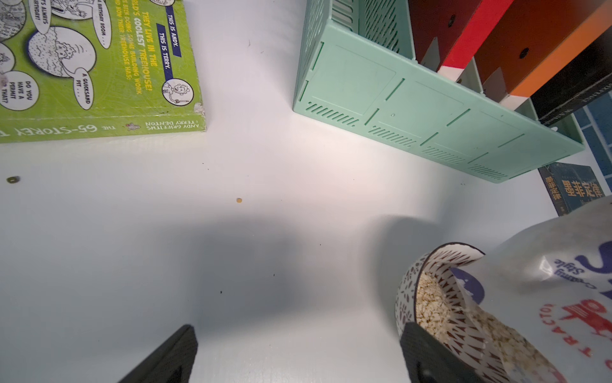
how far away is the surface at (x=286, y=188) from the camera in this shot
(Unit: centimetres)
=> 20.5 cm
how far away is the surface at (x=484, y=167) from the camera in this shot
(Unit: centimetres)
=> 28.1 cm
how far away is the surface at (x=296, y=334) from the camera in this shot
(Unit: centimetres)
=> 17.1 cm
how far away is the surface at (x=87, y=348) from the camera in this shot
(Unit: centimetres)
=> 13.1 cm
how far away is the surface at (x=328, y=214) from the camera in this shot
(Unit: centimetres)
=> 21.1 cm
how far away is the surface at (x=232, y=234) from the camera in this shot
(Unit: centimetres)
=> 17.7 cm
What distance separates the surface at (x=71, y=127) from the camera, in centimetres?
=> 14.9 cm
